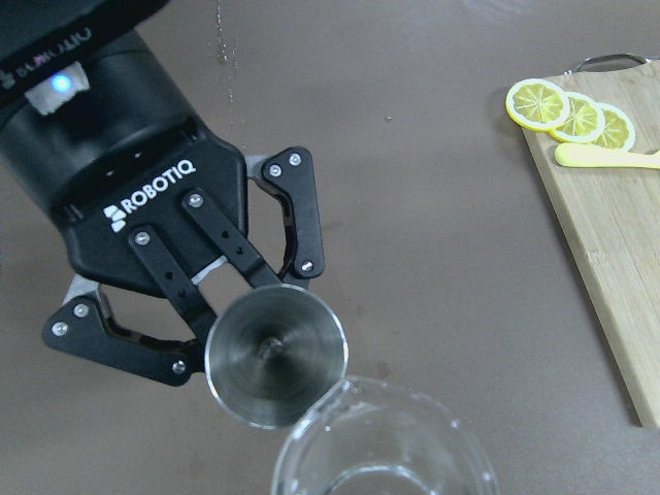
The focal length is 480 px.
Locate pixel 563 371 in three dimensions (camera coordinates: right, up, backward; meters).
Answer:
(0.194, -0.105, -0.398)

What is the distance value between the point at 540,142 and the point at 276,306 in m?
0.367

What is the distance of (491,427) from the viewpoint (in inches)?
14.93

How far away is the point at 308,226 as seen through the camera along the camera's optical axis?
206 mm

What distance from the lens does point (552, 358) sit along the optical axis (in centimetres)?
40.1

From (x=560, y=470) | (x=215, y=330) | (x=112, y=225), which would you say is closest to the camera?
(x=215, y=330)

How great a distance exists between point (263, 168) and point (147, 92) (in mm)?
53

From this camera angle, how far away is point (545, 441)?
37.9 centimetres

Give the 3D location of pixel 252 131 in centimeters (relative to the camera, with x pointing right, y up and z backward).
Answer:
(-7.4, 10.6, -44.3)

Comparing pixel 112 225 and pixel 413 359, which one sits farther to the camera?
pixel 413 359

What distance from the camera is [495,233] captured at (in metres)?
0.432

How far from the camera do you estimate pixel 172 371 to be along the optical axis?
18.9cm

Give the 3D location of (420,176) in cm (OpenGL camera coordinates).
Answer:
(8.3, 6.4, -44.4)

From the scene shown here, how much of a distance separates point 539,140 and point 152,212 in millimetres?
381

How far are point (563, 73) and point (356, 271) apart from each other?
31.0 cm

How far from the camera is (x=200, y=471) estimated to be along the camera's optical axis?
0.351 metres

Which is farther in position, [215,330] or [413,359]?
[413,359]

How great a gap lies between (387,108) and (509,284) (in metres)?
0.201

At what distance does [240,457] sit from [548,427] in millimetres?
244

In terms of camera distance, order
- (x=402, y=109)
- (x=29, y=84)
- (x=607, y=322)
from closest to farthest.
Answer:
(x=29, y=84) < (x=607, y=322) < (x=402, y=109)

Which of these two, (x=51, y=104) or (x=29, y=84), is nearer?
(x=29, y=84)

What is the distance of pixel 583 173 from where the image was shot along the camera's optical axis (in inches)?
17.31

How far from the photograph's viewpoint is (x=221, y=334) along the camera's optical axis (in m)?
0.159
